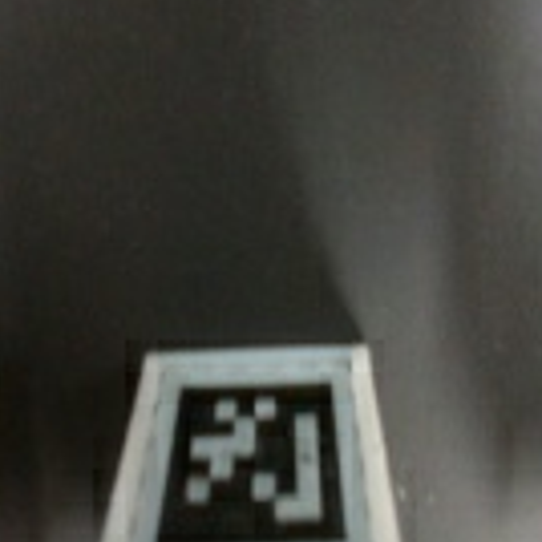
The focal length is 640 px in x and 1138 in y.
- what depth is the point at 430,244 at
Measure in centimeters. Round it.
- Roughly 8 cm.
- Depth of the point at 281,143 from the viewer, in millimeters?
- About 82 mm from the camera.
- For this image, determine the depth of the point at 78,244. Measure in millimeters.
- I'd say 85 mm.
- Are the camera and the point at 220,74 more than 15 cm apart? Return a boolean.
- False
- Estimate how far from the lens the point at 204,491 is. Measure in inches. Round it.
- Maybe 3 in.
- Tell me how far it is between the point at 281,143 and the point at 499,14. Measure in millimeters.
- About 29 mm, straight-line.
